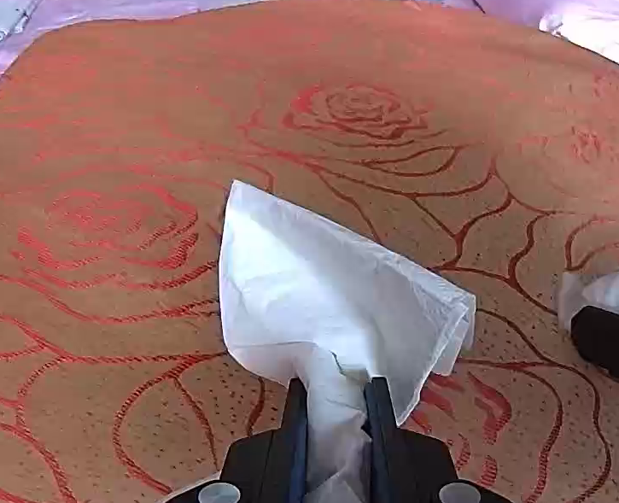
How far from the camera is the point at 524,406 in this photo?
14.7 cm

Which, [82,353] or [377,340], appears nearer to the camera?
[377,340]

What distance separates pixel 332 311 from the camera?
4.45 inches

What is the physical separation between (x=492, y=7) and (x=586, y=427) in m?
0.795

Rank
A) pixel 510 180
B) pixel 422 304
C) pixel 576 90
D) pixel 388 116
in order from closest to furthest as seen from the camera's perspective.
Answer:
1. pixel 422 304
2. pixel 510 180
3. pixel 388 116
4. pixel 576 90

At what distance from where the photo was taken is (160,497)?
0.395 feet

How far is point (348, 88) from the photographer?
0.277m

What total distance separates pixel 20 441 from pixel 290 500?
9.4cm

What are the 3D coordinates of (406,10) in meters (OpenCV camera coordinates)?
(0.082, -0.209, 0.418)

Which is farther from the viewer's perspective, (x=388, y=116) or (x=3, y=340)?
(x=388, y=116)

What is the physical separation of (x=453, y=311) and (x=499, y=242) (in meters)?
0.106

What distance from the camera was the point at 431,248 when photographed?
0.634 feet

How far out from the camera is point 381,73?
0.971 feet

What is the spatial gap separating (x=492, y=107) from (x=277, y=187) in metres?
0.147

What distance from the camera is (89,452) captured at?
127 millimetres

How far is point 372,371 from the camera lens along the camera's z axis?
109 mm

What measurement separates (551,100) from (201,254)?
24.4cm

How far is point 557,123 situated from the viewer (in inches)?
10.93

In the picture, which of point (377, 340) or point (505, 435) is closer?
point (377, 340)

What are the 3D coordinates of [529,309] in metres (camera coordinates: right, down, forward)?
(0.078, 0.020, 0.175)

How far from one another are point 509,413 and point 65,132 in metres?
0.221

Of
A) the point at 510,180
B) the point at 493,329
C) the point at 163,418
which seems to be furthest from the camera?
the point at 510,180

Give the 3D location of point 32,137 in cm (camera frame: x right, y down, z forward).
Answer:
(-13.3, -5.5, 22.5)
